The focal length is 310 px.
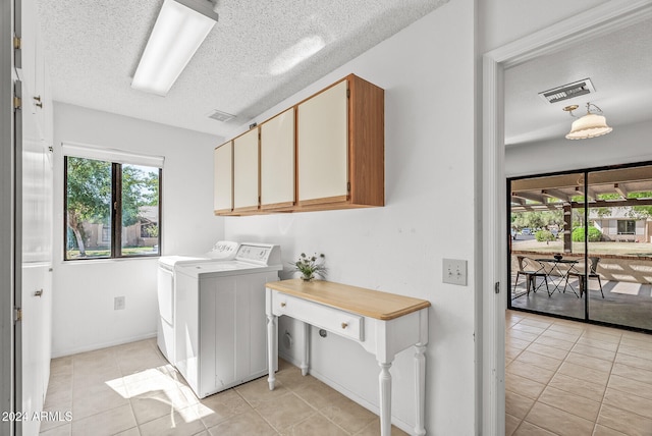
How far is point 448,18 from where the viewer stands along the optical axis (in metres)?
1.70

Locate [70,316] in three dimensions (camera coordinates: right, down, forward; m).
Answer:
(-2.51, 0.97, 3.00)

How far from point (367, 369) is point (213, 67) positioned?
249 cm

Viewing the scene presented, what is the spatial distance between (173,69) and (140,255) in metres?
2.18

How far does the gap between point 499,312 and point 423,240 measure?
0.53 m

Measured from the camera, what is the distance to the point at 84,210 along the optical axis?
3146mm

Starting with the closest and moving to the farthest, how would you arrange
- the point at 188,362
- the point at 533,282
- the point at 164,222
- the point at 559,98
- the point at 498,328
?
the point at 498,328
the point at 188,362
the point at 559,98
the point at 164,222
the point at 533,282

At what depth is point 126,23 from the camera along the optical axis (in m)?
1.82

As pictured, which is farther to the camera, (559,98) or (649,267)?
(649,267)

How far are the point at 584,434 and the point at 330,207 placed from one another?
7.00 feet

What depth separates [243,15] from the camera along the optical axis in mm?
1762

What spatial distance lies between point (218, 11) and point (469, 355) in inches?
91.6

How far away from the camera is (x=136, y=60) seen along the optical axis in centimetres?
223

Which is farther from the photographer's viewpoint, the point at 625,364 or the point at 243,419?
the point at 625,364

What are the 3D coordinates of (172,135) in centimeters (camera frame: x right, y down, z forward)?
(-182, -98, 363)

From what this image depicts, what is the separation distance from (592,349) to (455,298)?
106 inches

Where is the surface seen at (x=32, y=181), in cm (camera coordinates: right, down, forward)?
(-128, -16, 133)

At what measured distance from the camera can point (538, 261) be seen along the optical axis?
4789 mm

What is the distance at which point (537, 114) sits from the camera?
338 cm

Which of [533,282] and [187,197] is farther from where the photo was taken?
[533,282]

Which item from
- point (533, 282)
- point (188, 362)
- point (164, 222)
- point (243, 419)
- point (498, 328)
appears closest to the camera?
point (498, 328)

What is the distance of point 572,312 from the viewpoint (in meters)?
4.21

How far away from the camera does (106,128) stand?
3199 mm
